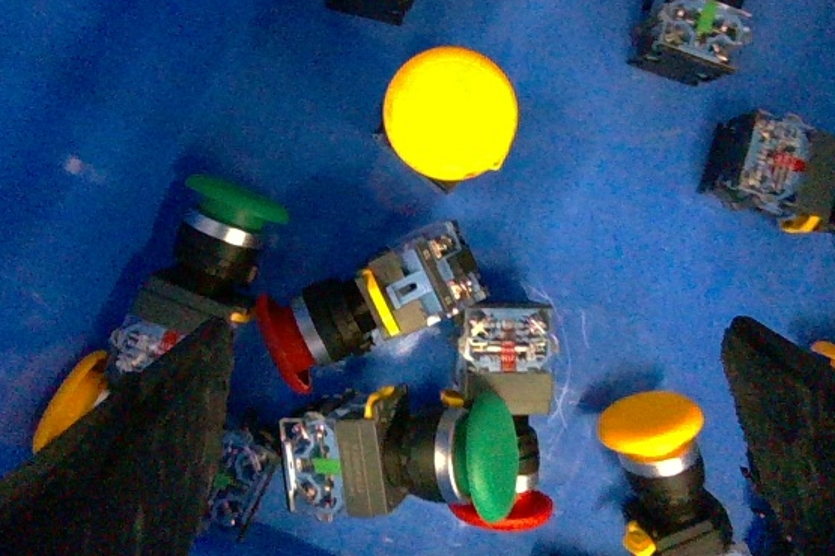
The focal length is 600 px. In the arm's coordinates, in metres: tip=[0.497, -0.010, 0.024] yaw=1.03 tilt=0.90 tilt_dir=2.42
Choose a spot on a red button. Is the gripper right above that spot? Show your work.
Red button: at (283, 343)
Where the gripper would land: (353, 382)
Gap right in the image ≈ -0.028 m
Gap up in the image ≈ 0.009 m
Image right, in the arm's axes = (cos(yaw), sin(yaw)) = (cos(1.03), sin(1.03)) = (0.515, 0.857)
Image up, in the arm's axes = (-sin(yaw), cos(yaw)) = (-0.857, 0.515)
Move = gap right × image right + gap up × image up = -0.028 × (0.515, 0.857) + 0.009 × (-0.857, 0.515) = (-0.022, -0.019) m
Goal = tip + move = (0.497, -0.010) + (-0.022, -0.019) = (0.475, -0.029) m
Length of the move = √((-0.022)² + (-0.019)²) = 0.029 m
Lined up (within 0.02 m)? 0.029 ≥ 0.02, so no
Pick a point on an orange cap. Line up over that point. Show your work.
Orange cap: at (650, 426)
Where the gripper would land: (353, 382)
Gap right in the image ≈ 0.098 m
Gap up in the image ≈ -0.015 m
Image right, in the arm's axes = (cos(yaw), sin(yaw)) = (cos(1.03), sin(1.03)) = (0.515, 0.857)
Image up, in the arm's axes = (-sin(yaw), cos(yaw)) = (-0.857, 0.515)
Move = gap right × image right + gap up × image up = 0.098 × (0.515, 0.857) + (-0.015) × (-0.857, 0.515) = (0.063, 0.076) m
Goal = tip + move = (0.497, -0.010) + (0.063, 0.076) = (0.560, 0.066) m
Length of the move = √(0.063² + 0.076²) = 0.099 m
Lined up before moving (within 0.02 m)? 0.099 ≥ 0.02, so no
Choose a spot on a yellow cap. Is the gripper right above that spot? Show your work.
Yellow cap: at (452, 113)
Where the gripper would land: (353, 382)
Gap right in the image ≈ 0.008 m
Gap up in the image ≈ 0.061 m
Image right, in the arm's axes = (cos(yaw), sin(yaw)) = (cos(1.03), sin(1.03)) = (0.515, 0.857)
Image up, in the arm's axes = (-sin(yaw), cos(yaw)) = (-0.857, 0.515)
Move = gap right × image right + gap up × image up = 0.008 × (0.515, 0.857) + 0.061 × (-0.857, 0.515) = (-0.048, 0.038) m
Goal = tip + move = (0.497, -0.010) + (-0.048, 0.038) = (0.449, 0.028) m
Length of the move = √((-0.048)² + 0.038²) = 0.061 m
Lined up (within 0.02 m)? 0.061 ≥ 0.02, so no
